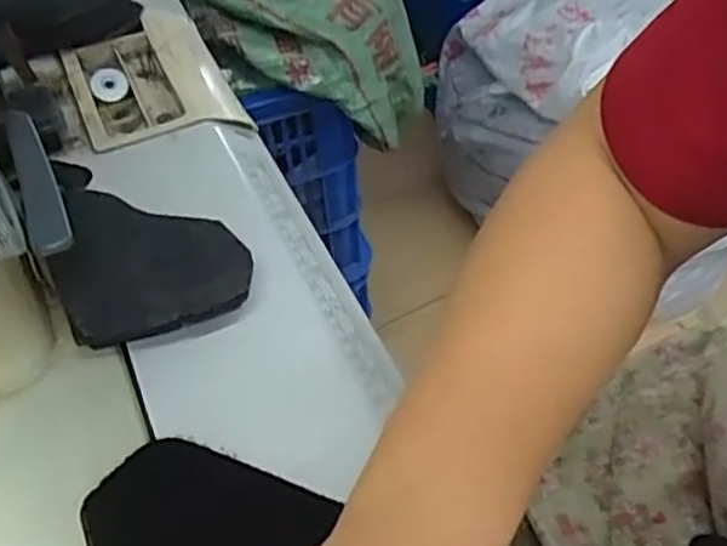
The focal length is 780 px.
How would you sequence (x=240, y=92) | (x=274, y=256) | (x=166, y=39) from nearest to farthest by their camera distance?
(x=274, y=256) → (x=166, y=39) → (x=240, y=92)

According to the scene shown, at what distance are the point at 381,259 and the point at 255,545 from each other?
96.4 centimetres

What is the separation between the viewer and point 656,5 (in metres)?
1.077

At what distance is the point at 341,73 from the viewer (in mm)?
707

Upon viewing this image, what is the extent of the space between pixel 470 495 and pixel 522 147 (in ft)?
3.076

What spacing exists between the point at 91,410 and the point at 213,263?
0.092m

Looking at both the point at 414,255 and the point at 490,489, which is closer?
the point at 490,489

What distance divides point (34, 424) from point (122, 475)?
55 mm

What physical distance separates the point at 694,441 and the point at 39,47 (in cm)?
51.0

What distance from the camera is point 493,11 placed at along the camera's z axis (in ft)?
3.928

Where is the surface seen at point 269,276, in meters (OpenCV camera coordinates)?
(-0.051, 0.002, 0.425)

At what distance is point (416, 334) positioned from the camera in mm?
1238

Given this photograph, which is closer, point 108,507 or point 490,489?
point 490,489

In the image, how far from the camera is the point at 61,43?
54.8 centimetres

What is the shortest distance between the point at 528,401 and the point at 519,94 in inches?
34.37

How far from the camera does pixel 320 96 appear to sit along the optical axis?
712 millimetres

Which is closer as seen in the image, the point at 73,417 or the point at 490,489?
the point at 490,489

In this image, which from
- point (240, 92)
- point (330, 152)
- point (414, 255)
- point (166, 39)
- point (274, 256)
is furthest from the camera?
point (414, 255)

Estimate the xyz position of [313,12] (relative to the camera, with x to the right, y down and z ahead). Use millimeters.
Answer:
(-45, -233, 700)

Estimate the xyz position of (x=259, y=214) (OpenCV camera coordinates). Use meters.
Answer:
(-0.060, -0.034, 0.454)

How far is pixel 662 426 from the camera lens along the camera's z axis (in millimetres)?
494

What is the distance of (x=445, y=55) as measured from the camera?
1.251 metres

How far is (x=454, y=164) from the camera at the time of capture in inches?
49.24
